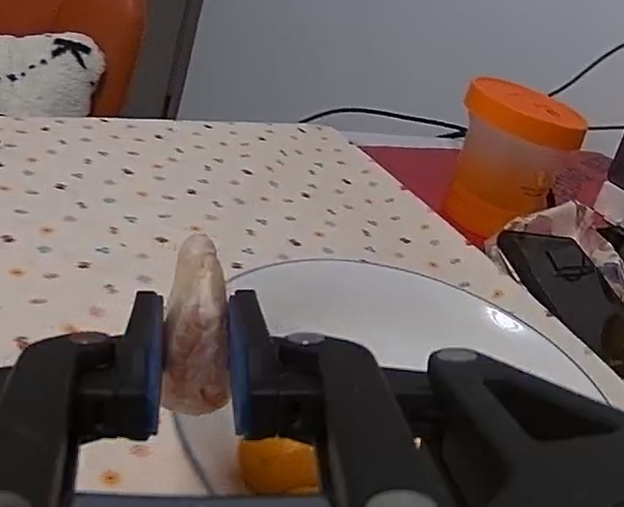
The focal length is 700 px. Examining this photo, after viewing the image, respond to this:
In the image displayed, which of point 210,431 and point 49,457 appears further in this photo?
point 210,431

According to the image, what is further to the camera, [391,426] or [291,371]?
[291,371]

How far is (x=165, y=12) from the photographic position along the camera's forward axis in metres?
1.767

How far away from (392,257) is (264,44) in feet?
4.039

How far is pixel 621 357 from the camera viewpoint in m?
0.405

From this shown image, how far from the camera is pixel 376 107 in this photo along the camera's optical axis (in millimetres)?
1309

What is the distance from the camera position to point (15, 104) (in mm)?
733

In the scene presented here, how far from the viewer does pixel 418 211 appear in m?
0.525

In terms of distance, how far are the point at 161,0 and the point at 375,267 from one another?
62.93 inches

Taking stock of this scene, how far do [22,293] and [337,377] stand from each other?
261 millimetres

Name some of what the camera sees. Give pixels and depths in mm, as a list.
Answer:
- plate [393,313]: 357 mm
- pale pink citrus segment [197,332]: 139 mm

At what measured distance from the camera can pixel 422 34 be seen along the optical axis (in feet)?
3.918

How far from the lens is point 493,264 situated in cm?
47.0

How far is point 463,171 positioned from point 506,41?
603 mm

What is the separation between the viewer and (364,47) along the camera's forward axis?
131.5 centimetres

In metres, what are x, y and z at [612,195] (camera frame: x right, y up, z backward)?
(0.309, 0.049, -0.665)

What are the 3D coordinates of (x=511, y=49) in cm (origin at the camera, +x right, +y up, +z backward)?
(32.6, 31.0, -104.2)
